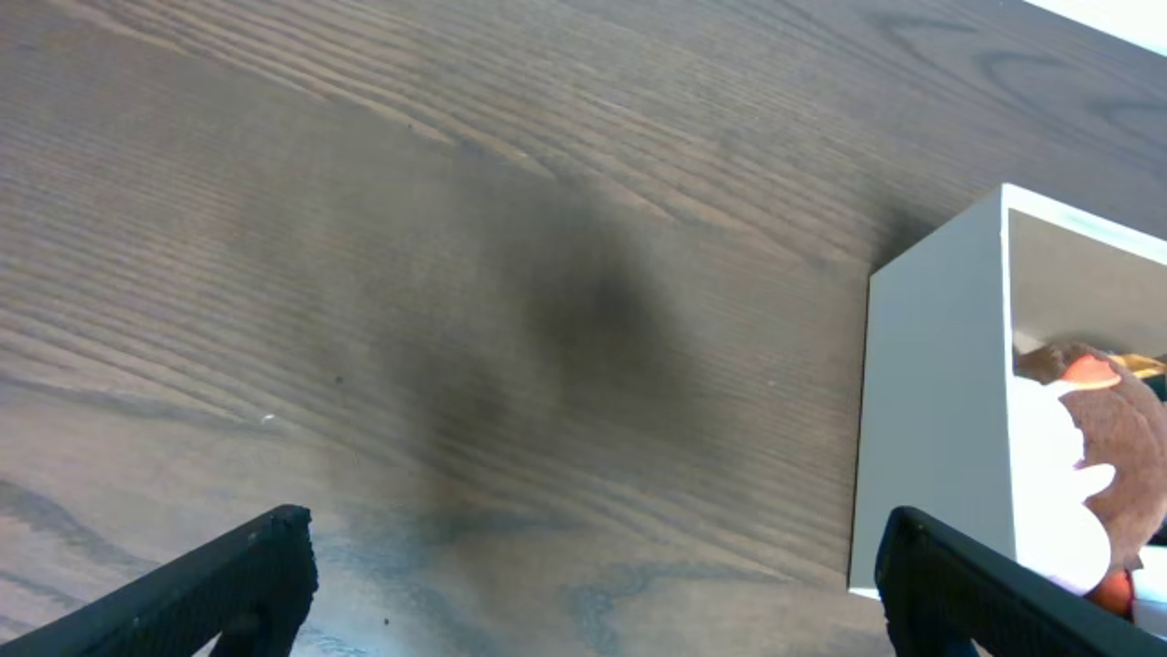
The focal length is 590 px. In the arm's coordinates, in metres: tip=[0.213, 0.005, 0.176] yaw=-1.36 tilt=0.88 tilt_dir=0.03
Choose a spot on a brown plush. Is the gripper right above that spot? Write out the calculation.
Brown plush: at (1120, 413)
Spot straight below the gripper: (494, 565)
Error right in the picture ≈ 0.257 m
Error up in the picture ≈ 0.063 m
Picture right, in the arm's axes = (cos(yaw), sin(yaw)) = (cos(-1.36), sin(-1.36)) = (0.209, -0.978)
Picture up, in the arm's axes = (-sin(yaw), cos(yaw)) = (0.978, 0.209)
Move = error right · picture right + error up · picture up = 0.257 · (0.209, -0.978) + 0.063 · (0.978, 0.209) = (0.115, -0.238) m
Target = tip + move = (0.213, 0.005) + (0.115, -0.238) = (0.328, -0.233) m
Distance to move = √(0.115² + (-0.238)²) = 0.264 m
Lined up (within 0.02 m)? 0.264 ≥ 0.02, so no
